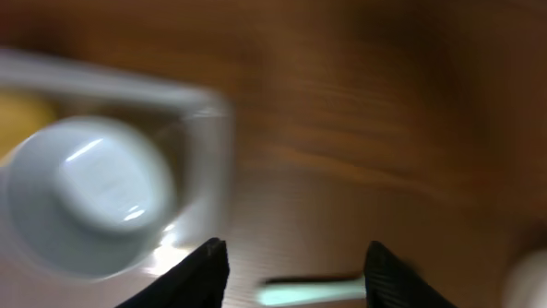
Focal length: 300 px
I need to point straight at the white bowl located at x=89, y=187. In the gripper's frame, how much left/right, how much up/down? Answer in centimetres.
left by 17.8, down by 6.2
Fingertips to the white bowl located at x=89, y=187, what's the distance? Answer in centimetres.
24.1
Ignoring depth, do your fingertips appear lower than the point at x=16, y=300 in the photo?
no
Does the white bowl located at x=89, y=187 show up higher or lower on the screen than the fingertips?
higher
